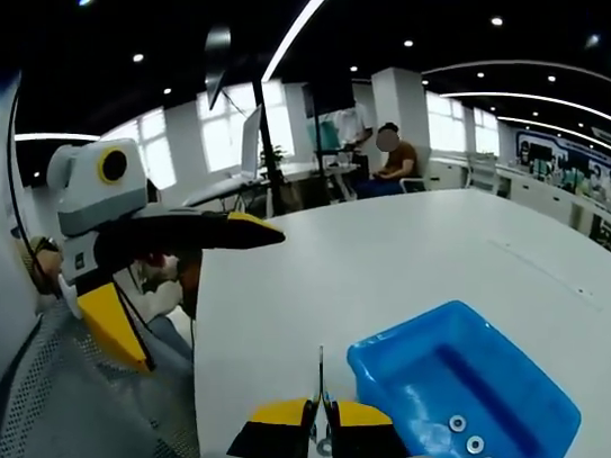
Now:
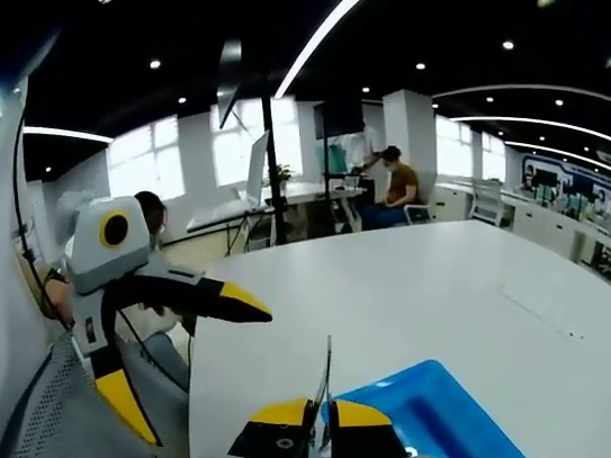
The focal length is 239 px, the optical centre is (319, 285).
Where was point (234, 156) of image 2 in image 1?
[224, 143]
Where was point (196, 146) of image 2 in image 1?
[184, 135]
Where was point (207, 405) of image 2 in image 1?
[213, 372]
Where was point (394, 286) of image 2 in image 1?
[400, 244]
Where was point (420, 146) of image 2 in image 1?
[412, 122]
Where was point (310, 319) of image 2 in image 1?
[317, 277]
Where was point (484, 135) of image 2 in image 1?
[476, 111]
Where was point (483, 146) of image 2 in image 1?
[475, 122]
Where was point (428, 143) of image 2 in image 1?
[419, 119]
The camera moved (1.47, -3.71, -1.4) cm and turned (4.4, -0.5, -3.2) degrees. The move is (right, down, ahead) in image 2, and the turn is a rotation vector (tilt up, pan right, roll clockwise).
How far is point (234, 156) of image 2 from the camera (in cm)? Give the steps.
In image 1: (224, 143)
Lens distortion: too large to triangulate
Depth ≈ 347.1 cm
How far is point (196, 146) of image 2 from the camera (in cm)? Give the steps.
In image 1: (184, 135)
Lens distortion: too large to triangulate
Depth ≈ 317.5 cm
